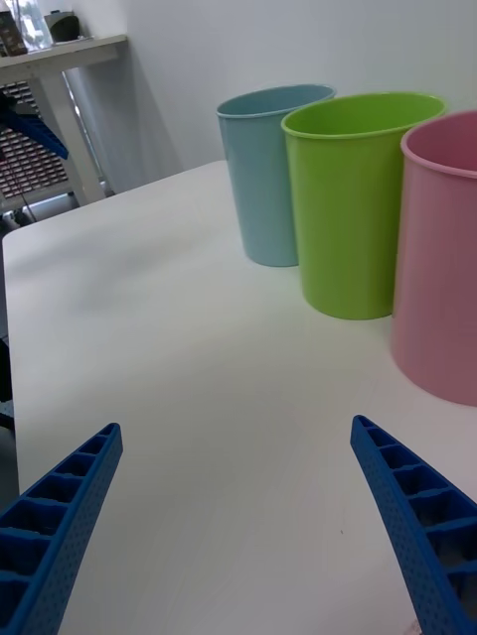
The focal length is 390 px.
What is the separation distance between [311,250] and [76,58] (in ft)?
5.03

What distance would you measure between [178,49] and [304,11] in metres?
0.59

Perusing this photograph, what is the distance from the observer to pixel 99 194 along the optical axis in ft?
6.00

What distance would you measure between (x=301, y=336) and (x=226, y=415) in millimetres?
138

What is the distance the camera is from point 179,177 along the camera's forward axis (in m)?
1.02

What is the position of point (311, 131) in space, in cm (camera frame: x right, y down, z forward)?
(9.3, -23.0, 47.0)

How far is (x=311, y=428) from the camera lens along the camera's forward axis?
14.76 inches

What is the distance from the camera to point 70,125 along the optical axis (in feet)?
5.30

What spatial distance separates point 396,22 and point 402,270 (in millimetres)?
421

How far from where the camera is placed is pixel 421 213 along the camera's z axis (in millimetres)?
296

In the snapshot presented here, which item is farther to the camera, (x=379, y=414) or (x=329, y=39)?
(x=329, y=39)

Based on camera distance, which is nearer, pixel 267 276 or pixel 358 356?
pixel 358 356

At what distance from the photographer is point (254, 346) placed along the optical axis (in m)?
0.47

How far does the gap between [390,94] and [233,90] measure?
0.64 metres

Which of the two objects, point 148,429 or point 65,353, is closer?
point 148,429

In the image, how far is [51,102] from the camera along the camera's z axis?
1.54m

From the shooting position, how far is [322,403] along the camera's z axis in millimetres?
394

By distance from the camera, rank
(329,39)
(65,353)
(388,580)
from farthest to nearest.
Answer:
1. (329,39)
2. (65,353)
3. (388,580)

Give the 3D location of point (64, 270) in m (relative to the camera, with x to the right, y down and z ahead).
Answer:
(-0.312, -0.092, 0.713)

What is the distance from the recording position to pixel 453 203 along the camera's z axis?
266mm

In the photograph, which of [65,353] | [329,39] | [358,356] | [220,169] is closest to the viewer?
[358,356]

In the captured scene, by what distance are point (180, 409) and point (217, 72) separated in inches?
36.67

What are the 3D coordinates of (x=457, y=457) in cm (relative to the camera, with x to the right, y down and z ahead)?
(19.0, 11.7, 32.8)
